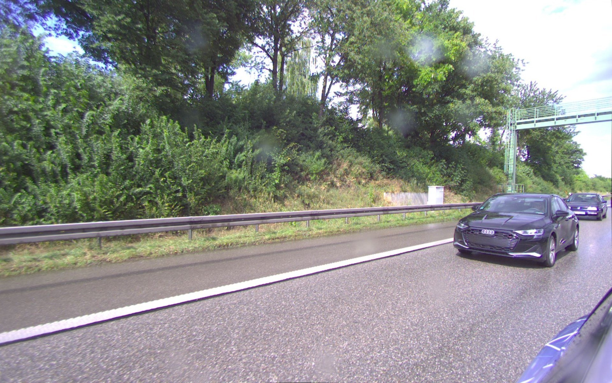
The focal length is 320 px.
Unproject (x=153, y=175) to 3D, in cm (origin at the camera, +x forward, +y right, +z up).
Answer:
(989, -464, 37)

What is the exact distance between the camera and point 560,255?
7.15 m

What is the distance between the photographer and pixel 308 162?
53.6 feet

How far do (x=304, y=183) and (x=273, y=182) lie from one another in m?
2.69

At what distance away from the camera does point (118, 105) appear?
32.3ft

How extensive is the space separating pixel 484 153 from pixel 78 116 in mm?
38535

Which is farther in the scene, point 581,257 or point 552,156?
point 552,156

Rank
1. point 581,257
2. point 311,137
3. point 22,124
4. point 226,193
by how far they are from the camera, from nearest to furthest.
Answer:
1. point 581,257
2. point 22,124
3. point 226,193
4. point 311,137

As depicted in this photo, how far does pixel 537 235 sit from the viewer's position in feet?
19.9

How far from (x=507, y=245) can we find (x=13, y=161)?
11655 millimetres

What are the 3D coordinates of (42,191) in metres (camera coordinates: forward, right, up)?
(8.16, -6.69, -0.09)

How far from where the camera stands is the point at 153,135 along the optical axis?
11.3 metres

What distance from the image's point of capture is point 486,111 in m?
22.6

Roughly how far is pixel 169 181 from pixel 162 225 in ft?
10.2

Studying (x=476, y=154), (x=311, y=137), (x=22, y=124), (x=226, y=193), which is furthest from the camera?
(x=476, y=154)

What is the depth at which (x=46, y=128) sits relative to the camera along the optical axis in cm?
944

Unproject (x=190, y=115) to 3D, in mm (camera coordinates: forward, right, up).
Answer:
(14301, -5019, 3133)

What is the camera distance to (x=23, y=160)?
329 inches

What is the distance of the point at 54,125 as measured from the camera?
28.0 ft

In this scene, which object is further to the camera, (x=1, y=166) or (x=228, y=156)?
(x=228, y=156)

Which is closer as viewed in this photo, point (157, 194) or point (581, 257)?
point (581, 257)

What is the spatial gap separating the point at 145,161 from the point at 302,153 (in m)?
8.53

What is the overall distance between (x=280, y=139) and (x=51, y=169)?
33.5 feet
